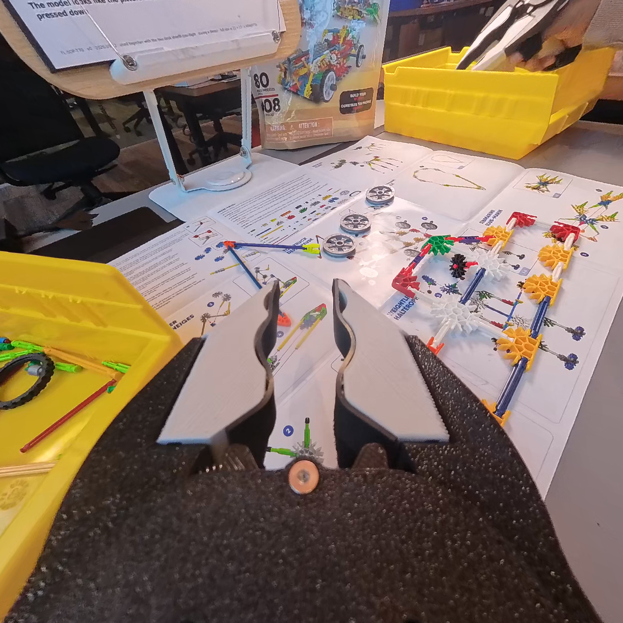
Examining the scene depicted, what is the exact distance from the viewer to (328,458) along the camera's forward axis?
0.161 m

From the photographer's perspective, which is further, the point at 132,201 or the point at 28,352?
the point at 132,201

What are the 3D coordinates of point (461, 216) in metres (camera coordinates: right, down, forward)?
(0.183, -0.115, 0.318)

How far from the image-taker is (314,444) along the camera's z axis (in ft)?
0.548

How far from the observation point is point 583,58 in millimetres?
411

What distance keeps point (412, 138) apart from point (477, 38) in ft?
0.505

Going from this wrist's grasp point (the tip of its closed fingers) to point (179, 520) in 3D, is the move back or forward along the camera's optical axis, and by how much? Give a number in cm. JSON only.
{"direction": "back", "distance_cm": 10.7}

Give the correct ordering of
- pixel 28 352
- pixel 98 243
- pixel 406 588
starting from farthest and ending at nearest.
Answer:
pixel 98 243 > pixel 28 352 > pixel 406 588

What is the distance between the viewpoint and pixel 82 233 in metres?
0.374

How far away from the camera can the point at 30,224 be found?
189.8cm

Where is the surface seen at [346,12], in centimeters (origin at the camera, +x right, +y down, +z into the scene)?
(5.4, -46.6, 40.7)

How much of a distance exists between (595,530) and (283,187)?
453mm

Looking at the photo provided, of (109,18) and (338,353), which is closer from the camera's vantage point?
(338,353)

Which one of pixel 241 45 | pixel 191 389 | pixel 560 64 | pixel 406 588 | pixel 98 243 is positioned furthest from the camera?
pixel 560 64

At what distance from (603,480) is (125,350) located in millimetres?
309

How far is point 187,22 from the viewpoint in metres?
0.286

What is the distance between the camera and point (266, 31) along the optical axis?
325 millimetres

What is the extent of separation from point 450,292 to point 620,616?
19.9 cm

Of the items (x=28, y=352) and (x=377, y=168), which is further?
(x=377, y=168)

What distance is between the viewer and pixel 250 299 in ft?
0.383

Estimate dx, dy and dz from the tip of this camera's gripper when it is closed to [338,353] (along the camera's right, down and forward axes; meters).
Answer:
(0.022, 0.048, 0.057)

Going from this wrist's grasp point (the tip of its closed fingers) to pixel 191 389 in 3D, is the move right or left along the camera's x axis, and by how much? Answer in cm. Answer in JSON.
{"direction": "left", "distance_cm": 3.4}

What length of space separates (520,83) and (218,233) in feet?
1.477

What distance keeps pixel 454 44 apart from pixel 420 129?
365.1 cm

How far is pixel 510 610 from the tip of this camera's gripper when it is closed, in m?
0.132

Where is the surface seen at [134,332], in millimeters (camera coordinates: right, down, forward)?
(-118, 14, 174)

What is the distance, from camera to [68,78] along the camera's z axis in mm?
245
